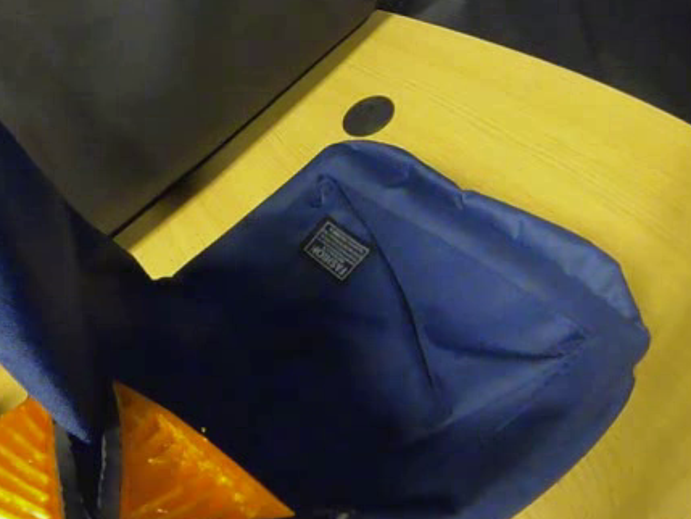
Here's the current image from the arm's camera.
Q: Could you estimate how far the surface at 422,353 is from the camera? No need to be exact. Use a full sentence.
A: The photo places the surface at 422,353 at a depth of 12 inches.
Q: How far does the surface at 105,37 lie from the point of view of this shot? No need to be exact. Use a full sentence.
A: The surface at 105,37 sits 13 inches from the camera.
Q: The surface at 289,145 is how far from the camera? No need to be exact. Use a full sentence.
A: The surface at 289,145 sits 19 inches from the camera.
